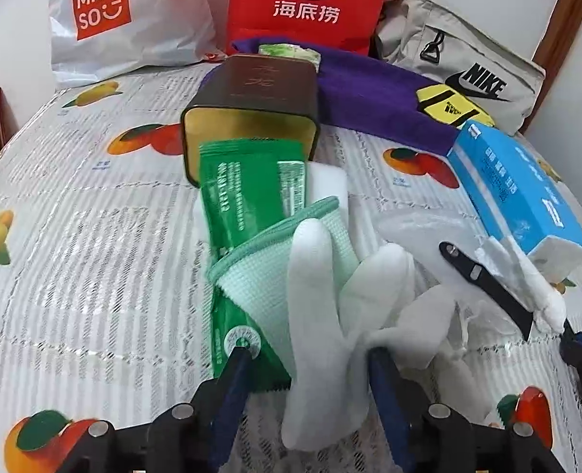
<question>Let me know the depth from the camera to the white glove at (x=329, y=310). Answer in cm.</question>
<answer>10.8cm from the camera.</answer>
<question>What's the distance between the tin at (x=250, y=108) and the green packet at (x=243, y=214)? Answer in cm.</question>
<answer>Just about 6.4cm.</answer>
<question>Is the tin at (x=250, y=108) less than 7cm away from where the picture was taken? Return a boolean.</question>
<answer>False</answer>
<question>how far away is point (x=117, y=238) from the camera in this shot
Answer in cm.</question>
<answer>Estimated at 15.8cm.</answer>
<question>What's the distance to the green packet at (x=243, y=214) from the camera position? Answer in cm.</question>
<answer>I'd estimate 13.2cm.</answer>
